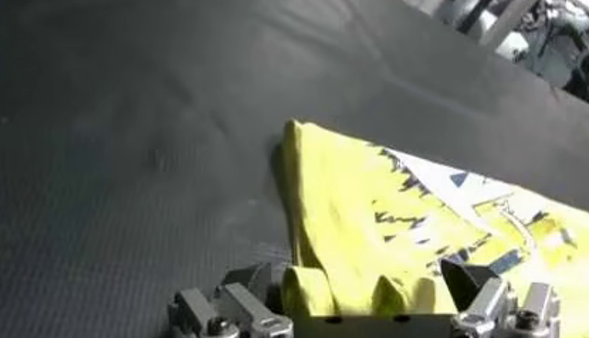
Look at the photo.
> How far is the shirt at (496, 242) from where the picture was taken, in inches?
12.9 inches
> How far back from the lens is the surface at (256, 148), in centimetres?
27.8 centimetres
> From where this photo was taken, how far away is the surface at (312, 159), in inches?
11.6 inches
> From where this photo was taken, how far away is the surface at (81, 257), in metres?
0.194 metres
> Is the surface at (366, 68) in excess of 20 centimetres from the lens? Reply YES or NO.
YES
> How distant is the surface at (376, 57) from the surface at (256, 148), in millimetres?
197 millimetres
